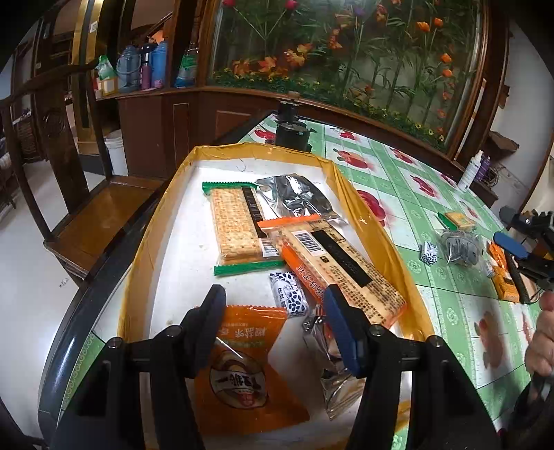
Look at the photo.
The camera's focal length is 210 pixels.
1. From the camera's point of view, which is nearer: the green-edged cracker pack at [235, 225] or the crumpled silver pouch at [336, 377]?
the crumpled silver pouch
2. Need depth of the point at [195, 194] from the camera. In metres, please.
0.220 metres
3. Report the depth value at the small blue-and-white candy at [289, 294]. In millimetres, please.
149 millimetres
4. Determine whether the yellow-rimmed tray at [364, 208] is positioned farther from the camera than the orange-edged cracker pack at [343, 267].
yes
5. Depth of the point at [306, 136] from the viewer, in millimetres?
326 millimetres
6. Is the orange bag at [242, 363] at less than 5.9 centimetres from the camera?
no
